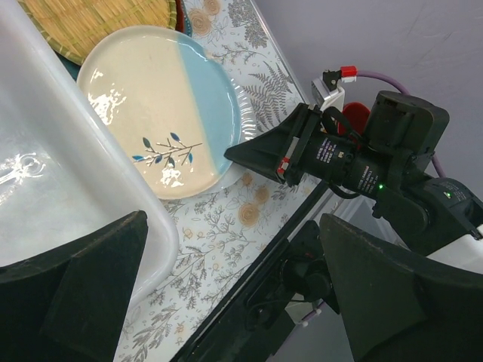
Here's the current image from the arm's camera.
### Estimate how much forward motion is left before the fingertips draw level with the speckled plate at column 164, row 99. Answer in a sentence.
In the pointing direction, the distance still to close between the jaws and the speckled plate at column 164, row 99 is 9.0 inches.

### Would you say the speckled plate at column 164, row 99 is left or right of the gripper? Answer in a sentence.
The side of the gripper that the speckled plate at column 164, row 99 is on is the left.

